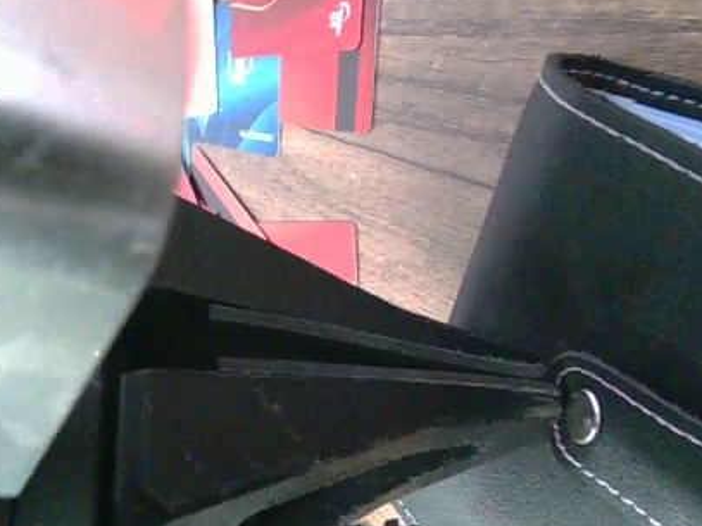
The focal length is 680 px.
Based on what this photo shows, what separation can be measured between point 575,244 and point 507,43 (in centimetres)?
5.8

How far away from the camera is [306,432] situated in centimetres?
8.9

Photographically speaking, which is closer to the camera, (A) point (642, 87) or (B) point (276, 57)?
(A) point (642, 87)

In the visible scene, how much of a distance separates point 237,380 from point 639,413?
0.062 meters

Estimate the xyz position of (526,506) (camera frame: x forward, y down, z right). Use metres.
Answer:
(0.128, 0.048, 0.035)

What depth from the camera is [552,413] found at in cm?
11.5

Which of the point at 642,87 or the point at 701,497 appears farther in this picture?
the point at 642,87

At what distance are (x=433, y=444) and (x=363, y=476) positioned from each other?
0.076ft

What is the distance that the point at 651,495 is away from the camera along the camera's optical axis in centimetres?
10.2

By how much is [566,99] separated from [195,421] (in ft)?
0.255

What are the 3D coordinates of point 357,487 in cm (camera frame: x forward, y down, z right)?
(12.0, 4.1, 0.1)

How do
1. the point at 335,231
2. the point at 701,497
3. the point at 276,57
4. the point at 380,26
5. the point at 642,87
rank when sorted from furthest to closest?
the point at 276,57 → the point at 335,231 → the point at 380,26 → the point at 642,87 → the point at 701,497

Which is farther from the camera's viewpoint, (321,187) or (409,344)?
(321,187)

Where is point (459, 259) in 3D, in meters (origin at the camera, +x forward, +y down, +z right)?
(0.168, -0.001, 0.027)

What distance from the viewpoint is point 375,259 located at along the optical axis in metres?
0.198

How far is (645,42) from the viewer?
0.406ft

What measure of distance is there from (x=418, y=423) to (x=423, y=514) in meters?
0.069

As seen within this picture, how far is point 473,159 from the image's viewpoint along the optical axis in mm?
162

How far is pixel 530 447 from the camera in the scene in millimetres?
126

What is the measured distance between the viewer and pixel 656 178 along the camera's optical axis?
10.0cm

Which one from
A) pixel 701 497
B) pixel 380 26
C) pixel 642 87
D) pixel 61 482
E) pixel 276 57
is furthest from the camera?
pixel 276 57

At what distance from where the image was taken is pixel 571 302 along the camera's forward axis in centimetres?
11.6

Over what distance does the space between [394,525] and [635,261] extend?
5.5cm
